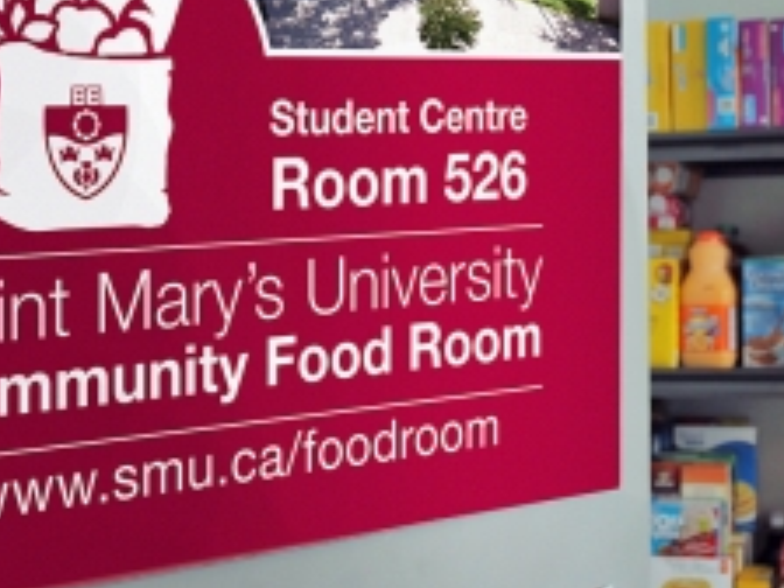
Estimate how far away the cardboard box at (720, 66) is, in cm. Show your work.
Opposite edges: (720, 16), (723, 130)
Real span: about 25.1 cm
Span in pixels = sqrt((723 - 720)^2 + (130 - 16)^2) = 114 px
Focal length: about 1590 px
Depth = focal length * real span / span in pixels = 1590 * 25.1 / 114 = 350.1 cm
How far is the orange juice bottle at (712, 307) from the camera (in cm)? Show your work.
Opposite edges: (709, 228), (709, 368)
Real span: about 30.9 cm
Span in pixels = 368 - 228 = 140 px
Depth = focal length * real span / span in pixels = 1590 * 30.9 / 140 = 350.9 cm
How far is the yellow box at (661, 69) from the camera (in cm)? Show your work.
Opposite edges: (659, 20), (659, 132)
Real span: about 24.9 cm
Span in pixels = 132 - 20 = 112 px
Depth = focal length * real span / span in pixels = 1590 * 24.9 / 112 = 353.5 cm
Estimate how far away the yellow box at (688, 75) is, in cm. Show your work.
Opposite edges: (687, 19), (689, 131)
Real span: about 24.9 cm
Span in pixels = sqrt((689 - 687)^2 + (131 - 19)^2) = 112 px
Depth = focal length * real span / span in pixels = 1590 * 24.9 / 112 = 353.5 cm
